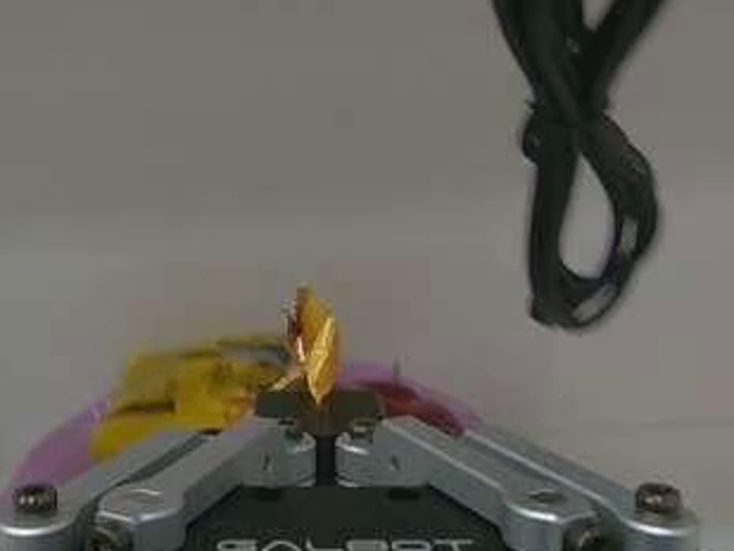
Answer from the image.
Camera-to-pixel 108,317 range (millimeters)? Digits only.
499
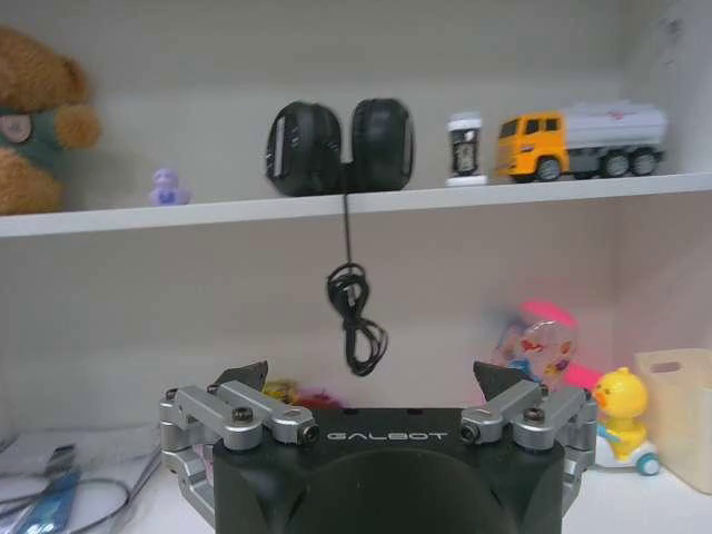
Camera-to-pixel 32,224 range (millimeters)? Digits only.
390
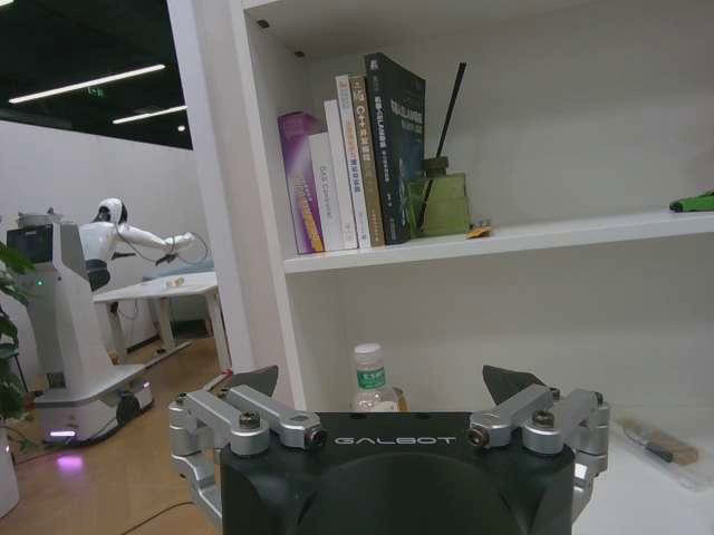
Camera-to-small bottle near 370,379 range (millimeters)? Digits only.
631
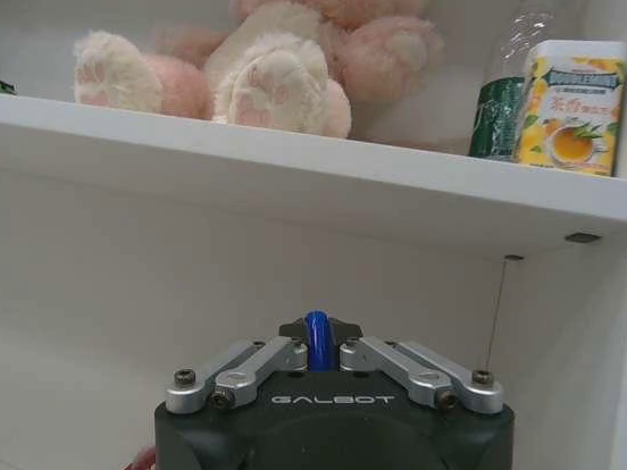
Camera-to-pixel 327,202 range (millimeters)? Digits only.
293
